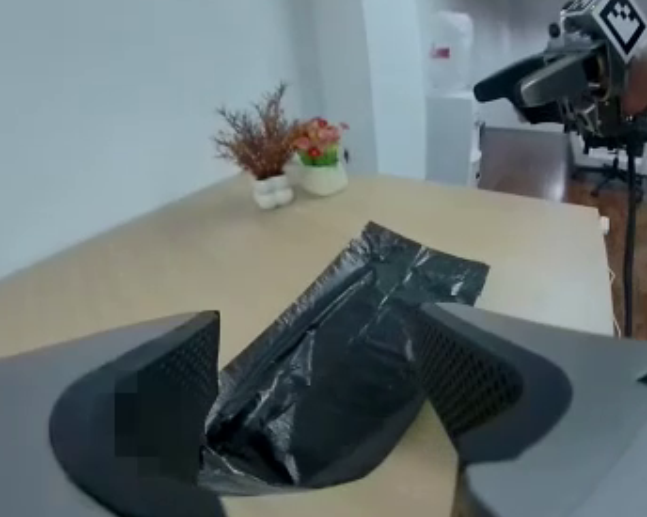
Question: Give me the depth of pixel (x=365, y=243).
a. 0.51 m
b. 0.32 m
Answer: a.

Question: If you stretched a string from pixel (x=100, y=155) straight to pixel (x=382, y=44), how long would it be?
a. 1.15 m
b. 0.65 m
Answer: a.

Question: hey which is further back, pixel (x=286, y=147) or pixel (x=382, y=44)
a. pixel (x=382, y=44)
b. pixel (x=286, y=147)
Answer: a.

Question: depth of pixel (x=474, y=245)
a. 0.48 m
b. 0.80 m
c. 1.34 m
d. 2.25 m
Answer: a.

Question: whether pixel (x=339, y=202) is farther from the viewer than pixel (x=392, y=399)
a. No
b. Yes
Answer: b.

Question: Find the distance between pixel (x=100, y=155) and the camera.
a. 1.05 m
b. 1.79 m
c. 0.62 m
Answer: c.

